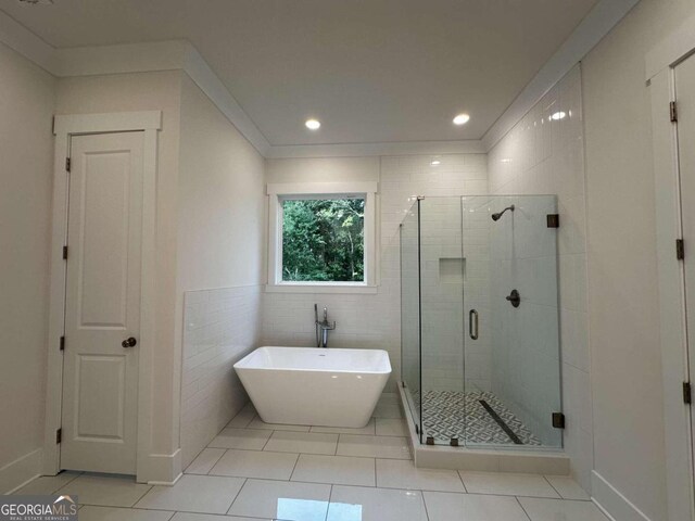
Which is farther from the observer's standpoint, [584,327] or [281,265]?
[281,265]

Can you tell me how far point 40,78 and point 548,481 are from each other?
413 cm

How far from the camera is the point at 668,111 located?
4.49ft

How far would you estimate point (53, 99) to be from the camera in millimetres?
2113

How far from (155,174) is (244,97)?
3.56ft

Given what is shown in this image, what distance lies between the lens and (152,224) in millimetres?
2021

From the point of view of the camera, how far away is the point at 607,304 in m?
1.75

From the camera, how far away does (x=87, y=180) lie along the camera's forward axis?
2.10 m

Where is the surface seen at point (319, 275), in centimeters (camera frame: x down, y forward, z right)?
(18, 385, -34)

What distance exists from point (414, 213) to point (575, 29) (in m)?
1.63

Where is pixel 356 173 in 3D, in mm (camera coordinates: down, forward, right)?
(-1014, 3682, 107)

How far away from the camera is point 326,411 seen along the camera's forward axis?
2676mm

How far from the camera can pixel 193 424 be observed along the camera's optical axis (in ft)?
7.25

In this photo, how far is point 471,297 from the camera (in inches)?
109

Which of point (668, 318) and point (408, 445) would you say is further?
point (408, 445)

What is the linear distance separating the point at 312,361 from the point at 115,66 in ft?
9.44

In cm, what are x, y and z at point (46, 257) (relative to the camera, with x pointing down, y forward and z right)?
(-2, 205, -195)

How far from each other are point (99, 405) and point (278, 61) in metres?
2.56

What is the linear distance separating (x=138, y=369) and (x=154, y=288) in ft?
1.71

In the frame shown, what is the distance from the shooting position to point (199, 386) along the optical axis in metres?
2.28

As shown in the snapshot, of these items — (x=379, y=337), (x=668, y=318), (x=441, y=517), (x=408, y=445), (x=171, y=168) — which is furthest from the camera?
(x=379, y=337)

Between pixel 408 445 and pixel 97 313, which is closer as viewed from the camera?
pixel 97 313

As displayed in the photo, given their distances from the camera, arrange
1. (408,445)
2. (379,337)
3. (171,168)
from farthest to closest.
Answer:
(379,337) > (408,445) > (171,168)
